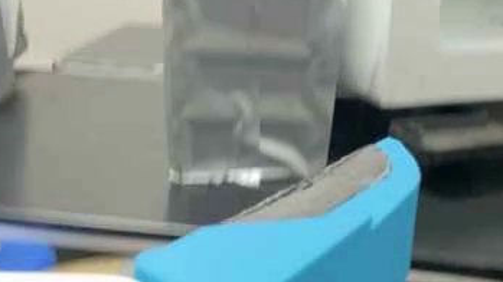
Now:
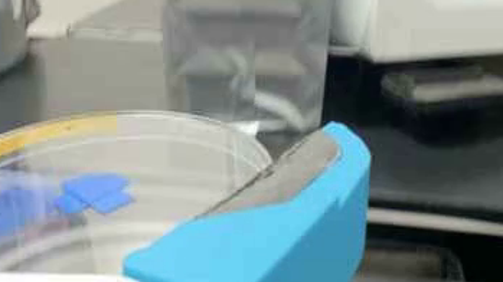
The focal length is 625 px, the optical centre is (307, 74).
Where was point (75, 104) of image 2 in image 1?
[66, 145]
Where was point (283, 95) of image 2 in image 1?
[288, 141]
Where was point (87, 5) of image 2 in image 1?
[66, 32]
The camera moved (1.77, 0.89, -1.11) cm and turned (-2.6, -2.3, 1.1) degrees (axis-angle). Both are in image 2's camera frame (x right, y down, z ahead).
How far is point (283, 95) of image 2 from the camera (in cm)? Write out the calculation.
Same point in image 1: (288, 141)
Lens distortion: small
Corrected for the turn = (288, 141) rotated by (2.6, 2.3, -1.1) degrees = (314, 113)
Parallax in x = 314 - 283 = 31 px
Pixels from centre = 314 - 307 = 7 px
Depth = (focal length * move right - pixels from centre * move ahead) / parallax = (625 * 1.77 - 7 * (-1.11)) / 31 = (1106.25 - (-7.77)) / 31 = 1114.02 / 31 = 35.9 cm
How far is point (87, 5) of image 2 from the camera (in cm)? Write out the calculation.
Same point in image 1: (66, 32)
Lens distortion: small
Corrected for the turn = (66, 32) rotated by (2.6, 2.3, -1.1) degrees = (93, 9)
Parallax in x = 93 - 87 = 6 px, too small to triangulate
Estimated depth ~ 130.9 cm
